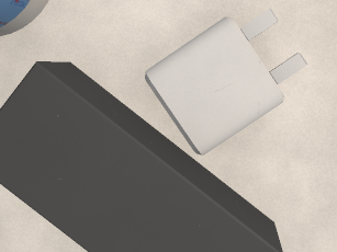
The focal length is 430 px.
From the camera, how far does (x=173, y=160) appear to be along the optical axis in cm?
17.0

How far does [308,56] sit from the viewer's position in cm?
18.0

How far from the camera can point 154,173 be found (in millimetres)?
160

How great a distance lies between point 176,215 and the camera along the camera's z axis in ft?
0.530

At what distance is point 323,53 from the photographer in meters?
0.179
